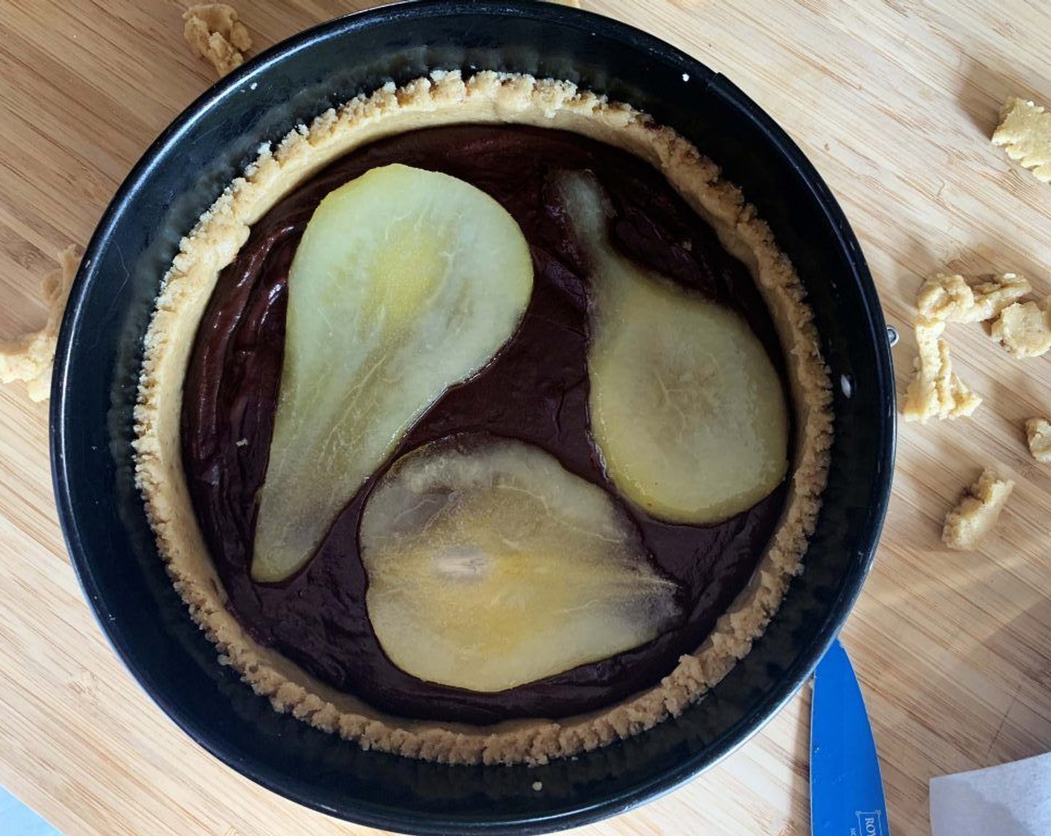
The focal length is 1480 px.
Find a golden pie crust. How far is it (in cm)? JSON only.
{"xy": [224, 245], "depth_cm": 42.3}
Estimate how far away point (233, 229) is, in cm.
42.3
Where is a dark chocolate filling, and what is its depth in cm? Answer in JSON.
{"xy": [481, 403], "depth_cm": 43.1}
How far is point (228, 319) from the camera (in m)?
0.433
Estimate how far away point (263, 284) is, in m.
0.431
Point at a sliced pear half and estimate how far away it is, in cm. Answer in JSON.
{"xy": [381, 339], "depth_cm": 42.6}
